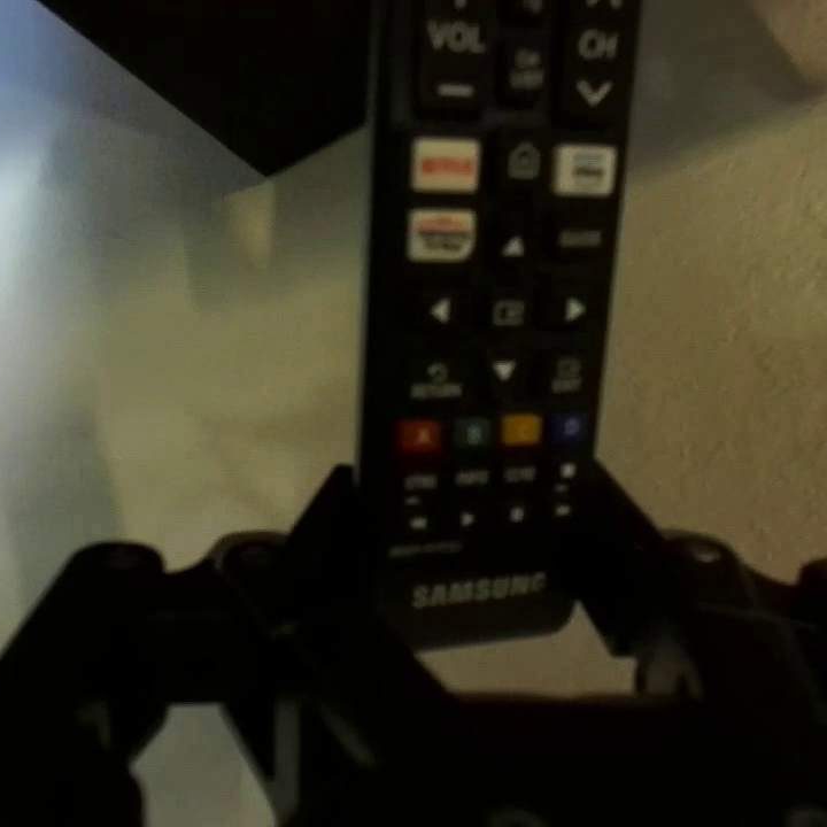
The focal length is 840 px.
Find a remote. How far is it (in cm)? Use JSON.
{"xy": [501, 72], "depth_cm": 12.4}
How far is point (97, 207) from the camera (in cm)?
58.7
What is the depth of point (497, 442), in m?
0.140
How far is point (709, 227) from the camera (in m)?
0.319
